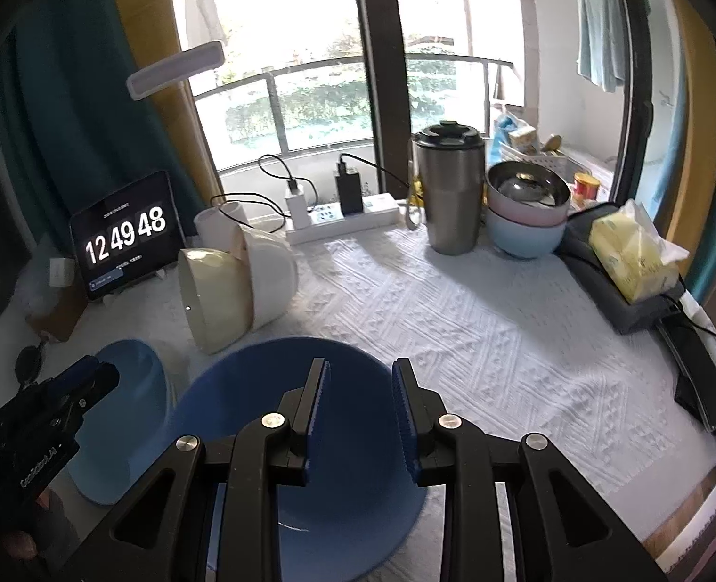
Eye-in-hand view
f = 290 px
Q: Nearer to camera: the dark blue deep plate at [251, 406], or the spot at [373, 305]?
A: dark blue deep plate at [251, 406]
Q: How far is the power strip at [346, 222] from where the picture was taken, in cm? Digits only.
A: 44.7
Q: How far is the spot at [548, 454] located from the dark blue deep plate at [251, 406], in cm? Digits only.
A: 19.7
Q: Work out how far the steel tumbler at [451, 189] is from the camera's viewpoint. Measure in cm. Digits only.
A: 31.6
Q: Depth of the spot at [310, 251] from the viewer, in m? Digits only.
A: 0.432
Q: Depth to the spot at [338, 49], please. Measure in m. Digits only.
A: 1.374
